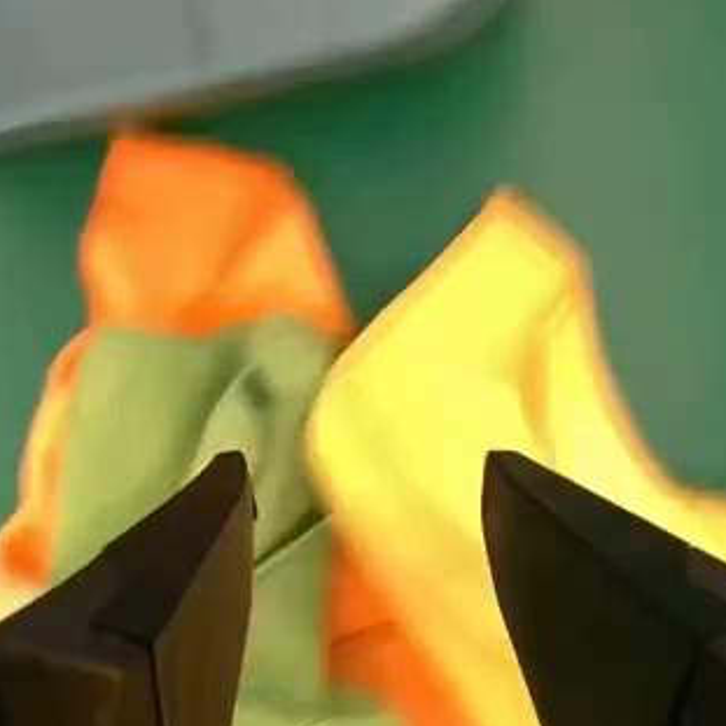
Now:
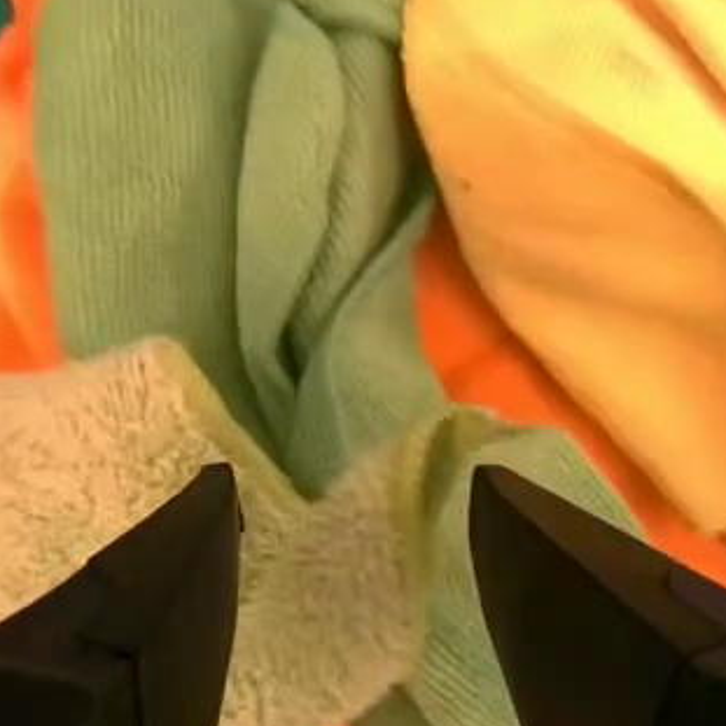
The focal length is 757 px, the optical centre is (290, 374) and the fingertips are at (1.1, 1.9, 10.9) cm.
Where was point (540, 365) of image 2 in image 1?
[412, 653]
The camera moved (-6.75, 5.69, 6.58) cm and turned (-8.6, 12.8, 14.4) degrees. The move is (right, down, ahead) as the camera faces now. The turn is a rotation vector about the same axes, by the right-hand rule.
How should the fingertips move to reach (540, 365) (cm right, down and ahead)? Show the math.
Same point in image 1: (412, 653)
Lens distortion: small
Corrected for the turn = (412, 653) rotated by (8.6, -12.8, -14.4) degrees = (290, 511)
Disparity in x = 290 - 540 = -250 px
Pixels from centre = 290 - 290 = 0 px
Depth = (focal length * move right - pixels from centre * move ahead) / disparity = (757 * (-6.75) - 0 * 6.58) / (-250) = (-5109.75 - 0) / (-250) = -5109.75 / (-250) = 20.4 cm
Right of the camera = (x - centre x) * depth / focal length = (540 - 290) * 20.4 / 757 = 6.7 cm
Down from the camera = (y - centre y) * depth / focal length = (365 - 374) * 20.4 / 757 = -0.2 cm
From the fingertips = (right, down, depth) - fingertips = (6.7, -0.2, 20.4) - (1.1, 1.9, 10.9) = (5.6, -2.1, 9.5) cm
Between the fingers? no
